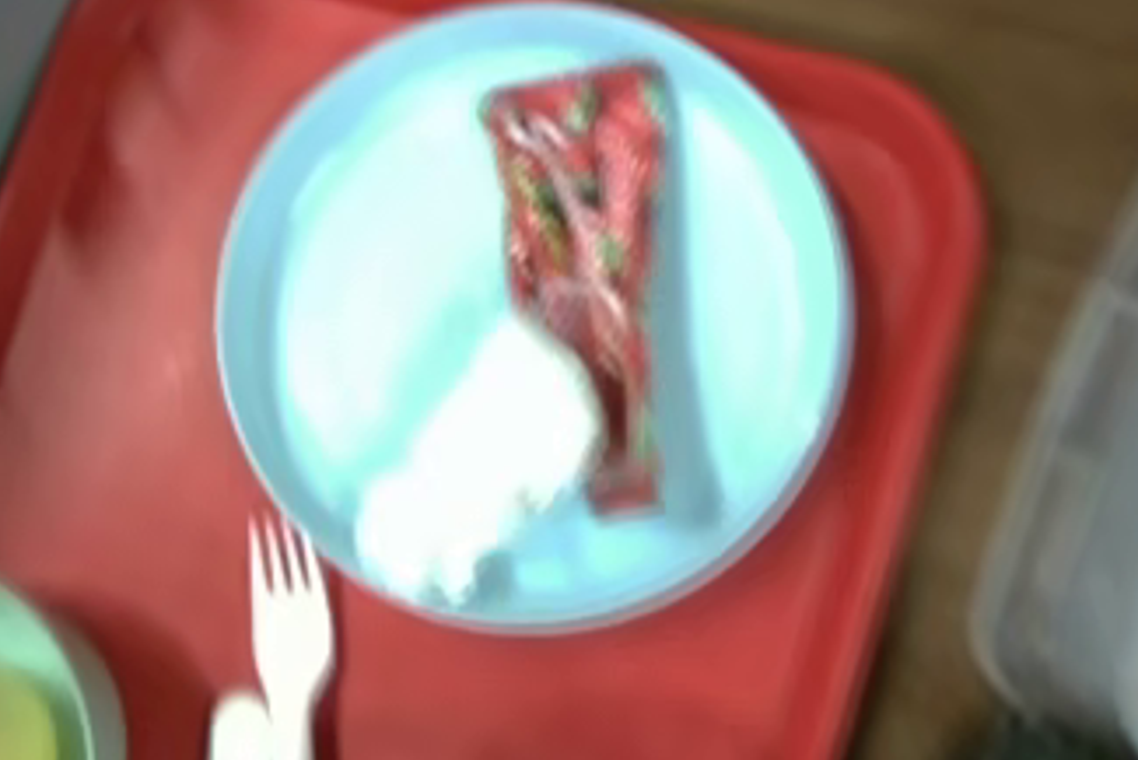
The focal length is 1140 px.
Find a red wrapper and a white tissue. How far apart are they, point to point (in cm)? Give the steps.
Red wrapper: at (576, 124), depth ≈ 34.6 cm
White tissue: at (505, 439), depth ≈ 32.3 cm
Gap across the image ≈ 9.7 cm
Depth gap = 34.6 - 32.3 = 2.3 cm
Straight-line distance = sqrt(gap across the image^2 + depth gap^2) = sqrt(9.7^2 + 2.3^2) = 10.0 cm
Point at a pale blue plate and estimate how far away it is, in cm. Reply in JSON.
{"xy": [358, 288], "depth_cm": 36.1}
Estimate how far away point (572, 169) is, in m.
0.345
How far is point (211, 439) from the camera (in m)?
0.367
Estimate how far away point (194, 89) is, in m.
0.386
